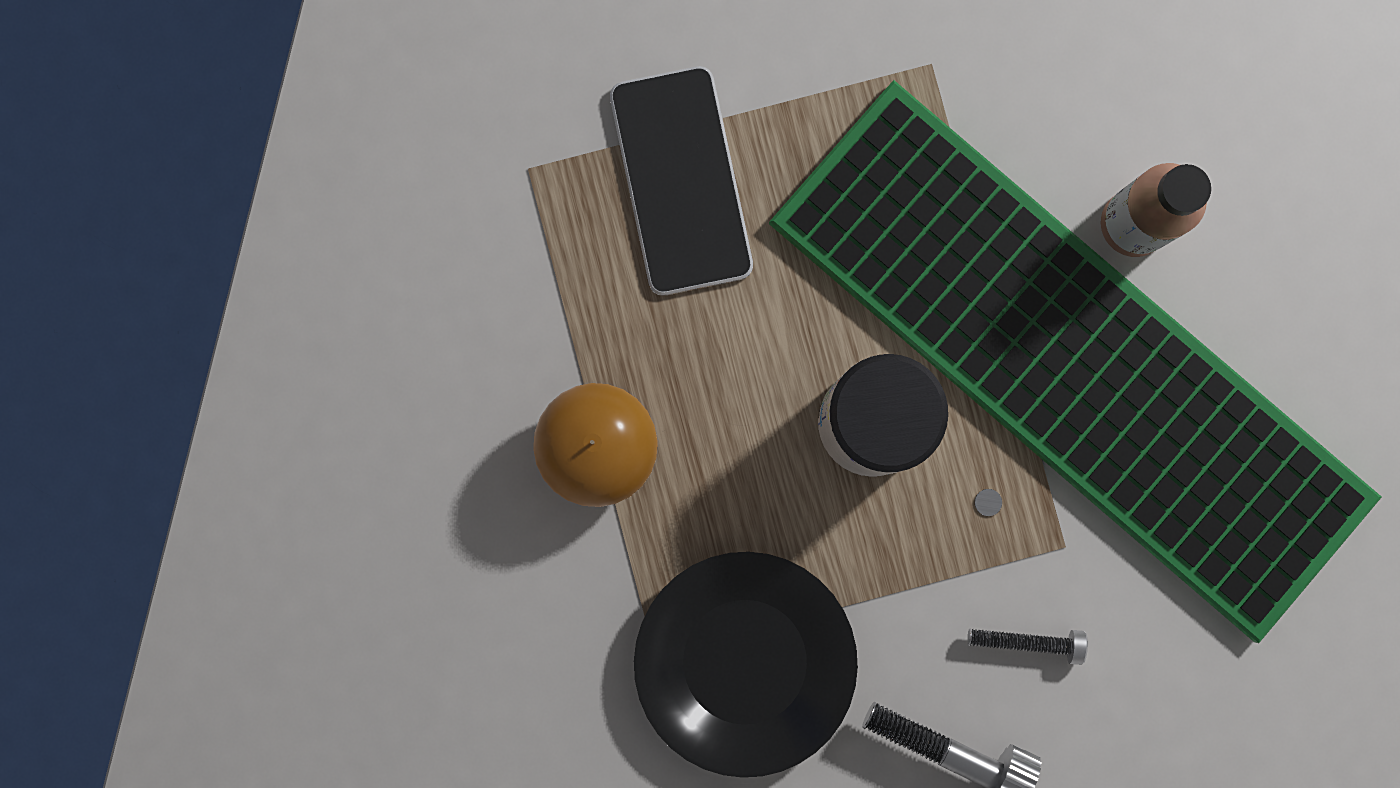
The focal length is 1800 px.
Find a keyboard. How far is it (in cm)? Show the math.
Position in the image: (1075, 361)
Edge pixels: (831, 152), (1319, 570)
Apparent size = √((1319 - 831)² + (570 - 152)²) = 643 px
True size ≈ 43.2 cm
Depth = focal length · true size / apparent size = 1800 · 43.2 / 643 = 120.9 cm
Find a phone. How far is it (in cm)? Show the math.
Position in the image: (681, 181)
Edge pixels: (659, 74), (703, 287)
Apparent size = √((703 - 659)² + (287 - 74)²) = 217 px
True size ≈ 15.0 cm
Depth = focal length · true size / apparent size = 1800 · 15.0 / 217 = 124.4 cm
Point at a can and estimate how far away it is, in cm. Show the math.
Position in the image: (883, 416)
Edge pixels: (838, 463), (930, 371)
Apparent size = √((930 - 838)² + (463 - 371)²) = 130 px
True size ≈ 8.3 cm
Depth = focal length · true size / apparent size = 1800 · 8.3 / 130 = 114.9 cm
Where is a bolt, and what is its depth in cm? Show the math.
Position in the image: (955, 753)
Edge pixels: (863, 724), (1037, 777)
Apparent size = √((1037 - 863)² + (777 - 724)²) = 182 px
True size ≈ 11.7 cm
Depth = focal length · true size / apparent size = 1800 · 11.7 / 182 = 115.7 cm
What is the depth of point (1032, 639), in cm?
120.4
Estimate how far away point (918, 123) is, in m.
1.23
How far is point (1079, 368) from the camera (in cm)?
121.5
